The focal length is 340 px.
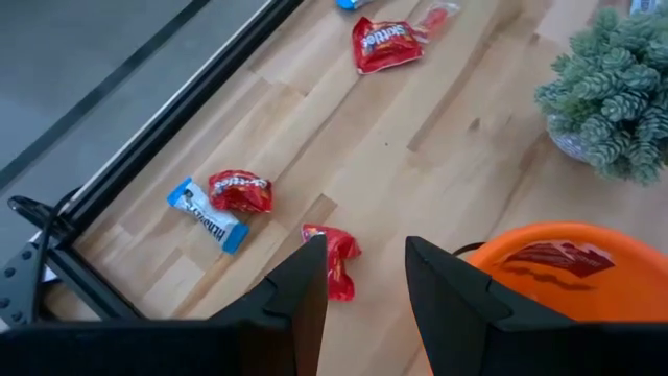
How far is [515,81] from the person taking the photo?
39.0 centimetres

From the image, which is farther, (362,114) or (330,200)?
(362,114)

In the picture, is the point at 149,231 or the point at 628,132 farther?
the point at 149,231

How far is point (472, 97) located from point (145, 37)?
1679mm

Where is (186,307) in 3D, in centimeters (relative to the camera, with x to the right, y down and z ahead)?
(-14.8, 11.4, 33.0)

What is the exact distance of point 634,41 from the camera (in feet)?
0.838

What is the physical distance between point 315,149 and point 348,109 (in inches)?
2.47

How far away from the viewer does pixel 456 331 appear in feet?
0.234

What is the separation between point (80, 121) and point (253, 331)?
1.777m

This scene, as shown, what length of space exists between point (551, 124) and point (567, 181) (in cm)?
8.0

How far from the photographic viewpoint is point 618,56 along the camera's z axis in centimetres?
25.5

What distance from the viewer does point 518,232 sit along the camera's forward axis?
204 mm

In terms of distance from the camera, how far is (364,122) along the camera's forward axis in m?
0.384

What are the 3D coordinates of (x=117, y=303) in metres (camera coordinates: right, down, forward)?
(-0.209, 0.107, 0.319)

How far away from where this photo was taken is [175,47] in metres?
1.518

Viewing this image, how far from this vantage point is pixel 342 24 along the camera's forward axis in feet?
1.415

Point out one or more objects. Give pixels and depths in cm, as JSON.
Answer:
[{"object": "orange bucket", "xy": [565, 273], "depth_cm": 24.9}, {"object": "small red packet", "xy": [336, 260], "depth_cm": 30.9}]

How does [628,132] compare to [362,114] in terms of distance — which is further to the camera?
[362,114]
